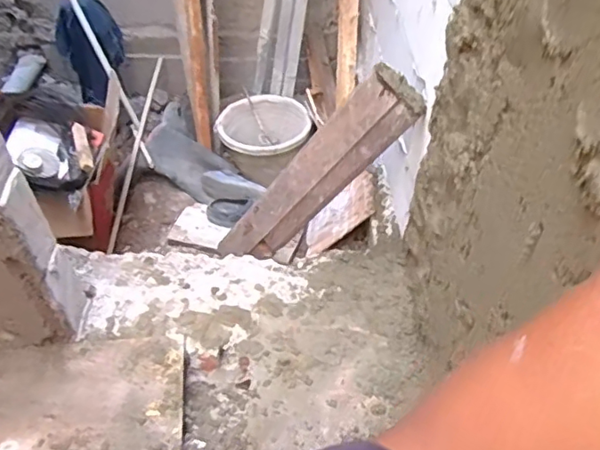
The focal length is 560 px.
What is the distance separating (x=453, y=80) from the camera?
33.15 inches

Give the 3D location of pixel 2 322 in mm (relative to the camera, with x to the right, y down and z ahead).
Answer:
(-586, 192, 1116)

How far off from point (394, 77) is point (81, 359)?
2.720 ft

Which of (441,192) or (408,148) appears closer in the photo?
(441,192)

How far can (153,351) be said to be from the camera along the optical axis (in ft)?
3.738

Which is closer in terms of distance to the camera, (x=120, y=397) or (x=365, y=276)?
(x=120, y=397)

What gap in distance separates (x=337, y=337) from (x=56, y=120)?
1.079m

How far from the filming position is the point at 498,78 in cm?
68.1

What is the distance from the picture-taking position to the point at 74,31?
1.749 meters

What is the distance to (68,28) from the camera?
1744 mm

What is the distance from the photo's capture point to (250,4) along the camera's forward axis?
1.919m

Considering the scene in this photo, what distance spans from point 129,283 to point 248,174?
56.9 cm

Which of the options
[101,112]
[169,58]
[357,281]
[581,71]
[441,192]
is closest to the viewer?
[581,71]

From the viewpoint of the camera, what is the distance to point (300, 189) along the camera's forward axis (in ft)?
4.178

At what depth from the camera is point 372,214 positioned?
1463mm

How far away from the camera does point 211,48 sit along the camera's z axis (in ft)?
5.590

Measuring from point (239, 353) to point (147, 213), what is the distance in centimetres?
71.2

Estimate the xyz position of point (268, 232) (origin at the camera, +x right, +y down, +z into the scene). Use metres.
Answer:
(-0.080, 0.019, 1.422)

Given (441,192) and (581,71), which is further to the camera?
(441,192)

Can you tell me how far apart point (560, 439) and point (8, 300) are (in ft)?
3.480

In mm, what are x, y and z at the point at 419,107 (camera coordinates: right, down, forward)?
(227, -223, 1063)

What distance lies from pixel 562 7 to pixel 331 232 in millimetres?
1078

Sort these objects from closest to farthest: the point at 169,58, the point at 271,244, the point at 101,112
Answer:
the point at 271,244 < the point at 101,112 < the point at 169,58
